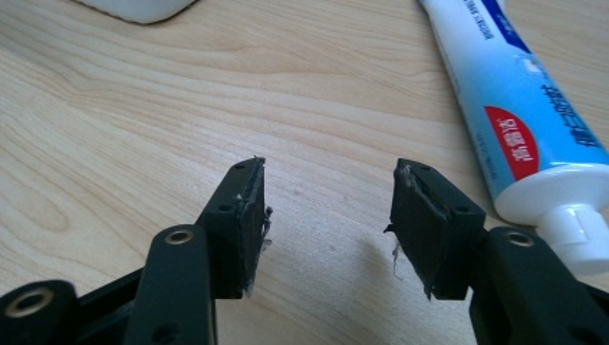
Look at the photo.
farthest of the spot at (414, 216) and the spot at (549, 30) = the spot at (549, 30)
the spot at (157, 61) camera range = 18 centimeters
camera-to-spot at (216, 141) distance = 14 centimeters
